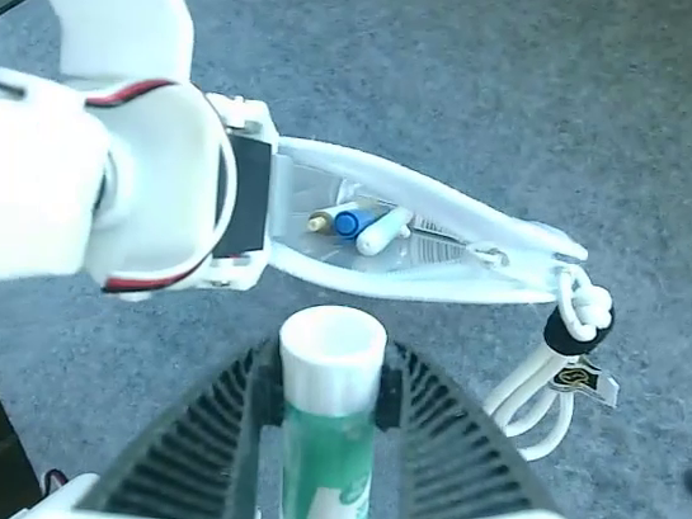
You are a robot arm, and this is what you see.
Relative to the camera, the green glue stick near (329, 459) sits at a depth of 12.0 centimetres.
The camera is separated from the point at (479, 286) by 18.4 centimetres.
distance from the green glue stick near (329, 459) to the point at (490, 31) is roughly 40.0 centimetres
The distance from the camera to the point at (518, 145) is 39.5 centimetres.
